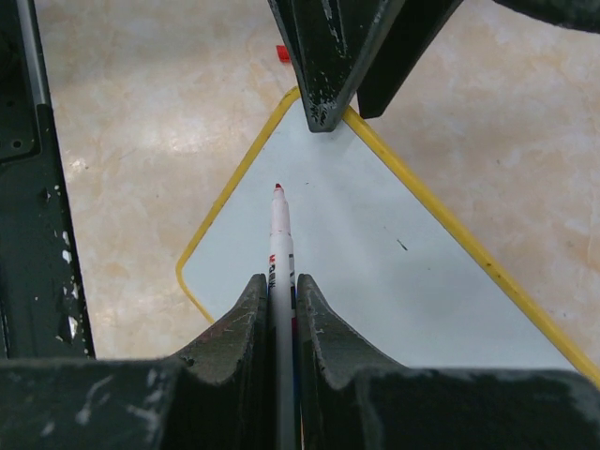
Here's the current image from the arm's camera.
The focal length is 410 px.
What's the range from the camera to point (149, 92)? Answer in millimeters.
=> 382 millimeters
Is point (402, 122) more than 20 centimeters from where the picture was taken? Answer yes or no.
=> yes
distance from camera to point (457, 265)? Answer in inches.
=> 8 inches
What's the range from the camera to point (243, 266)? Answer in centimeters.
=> 29 centimeters
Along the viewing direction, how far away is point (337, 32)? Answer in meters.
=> 0.16 meters
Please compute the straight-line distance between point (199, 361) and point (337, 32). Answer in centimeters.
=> 14 centimeters
